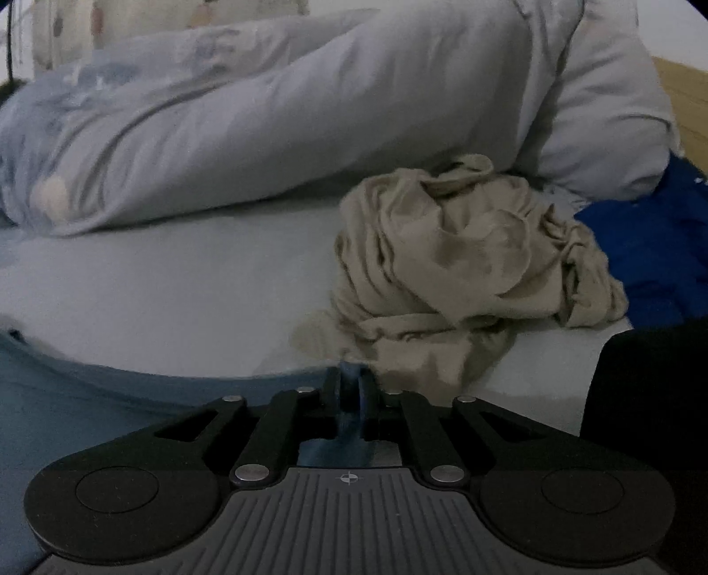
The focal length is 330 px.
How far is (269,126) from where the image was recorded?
26.6cm

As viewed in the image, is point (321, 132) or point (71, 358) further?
point (321, 132)

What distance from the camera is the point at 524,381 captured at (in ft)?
0.577

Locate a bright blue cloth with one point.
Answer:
[654,247]

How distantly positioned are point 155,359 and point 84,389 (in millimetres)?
55

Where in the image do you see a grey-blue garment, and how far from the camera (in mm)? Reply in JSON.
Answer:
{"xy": [133, 397], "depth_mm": 146}

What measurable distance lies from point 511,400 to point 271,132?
0.283 m

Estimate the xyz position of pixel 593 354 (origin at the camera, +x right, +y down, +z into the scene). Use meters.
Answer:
(0.170, 0.040, 0.185)

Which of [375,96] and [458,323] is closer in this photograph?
[458,323]

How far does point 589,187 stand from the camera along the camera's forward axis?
0.353 metres

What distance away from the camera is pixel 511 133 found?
0.338 m

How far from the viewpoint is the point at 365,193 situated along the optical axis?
0.730 feet

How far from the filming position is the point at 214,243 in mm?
288

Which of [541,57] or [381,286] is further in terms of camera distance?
[541,57]

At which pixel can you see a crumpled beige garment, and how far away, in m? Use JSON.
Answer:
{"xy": [465, 265], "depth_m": 0.174}

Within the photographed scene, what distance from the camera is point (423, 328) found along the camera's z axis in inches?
7.27

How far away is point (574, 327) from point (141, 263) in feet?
1.212

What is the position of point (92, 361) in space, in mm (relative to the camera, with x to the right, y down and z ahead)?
(-181, 46, 181)

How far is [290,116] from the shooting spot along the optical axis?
0.263 m

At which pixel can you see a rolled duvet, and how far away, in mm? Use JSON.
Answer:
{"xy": [265, 133], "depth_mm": 270}

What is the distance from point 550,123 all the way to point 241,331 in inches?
17.24
